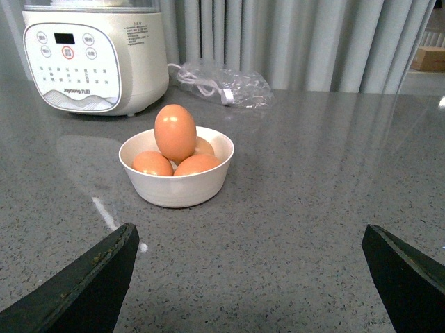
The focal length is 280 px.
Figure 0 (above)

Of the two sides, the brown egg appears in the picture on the left.
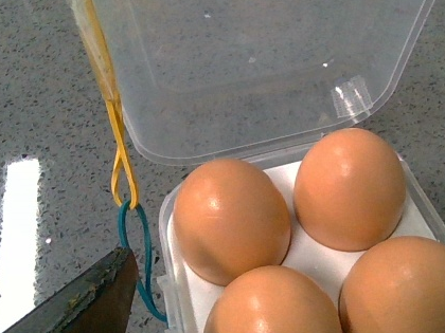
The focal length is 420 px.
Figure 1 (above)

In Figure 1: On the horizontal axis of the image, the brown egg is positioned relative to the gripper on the right.
